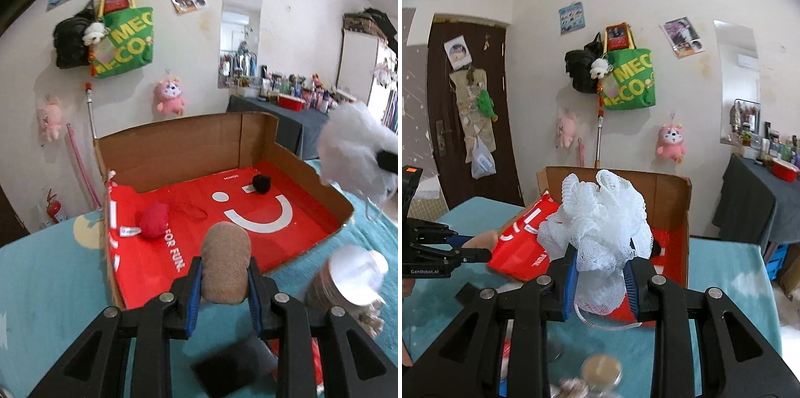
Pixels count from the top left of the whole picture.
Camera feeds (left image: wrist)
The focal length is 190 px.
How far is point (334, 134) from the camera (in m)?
0.132
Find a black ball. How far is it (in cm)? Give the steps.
Pixel: (262, 184)
Endpoints: (261, 174), (261, 194)
Size in the image = 194 − 174 = 20 px
Physical size ≈ 4.0 cm
Distance from the camera = focal length × physical size ÷ size in the image = 190 × 4.0 ÷ 20 = 38.0 cm
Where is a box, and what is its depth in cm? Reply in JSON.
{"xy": [192, 148], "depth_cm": 35.5}
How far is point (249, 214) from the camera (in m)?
0.332
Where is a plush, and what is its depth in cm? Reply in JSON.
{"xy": [225, 265], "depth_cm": 10.2}
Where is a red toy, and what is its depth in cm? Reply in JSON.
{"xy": [153, 221], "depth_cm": 27.4}
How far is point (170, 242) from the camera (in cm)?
28.0
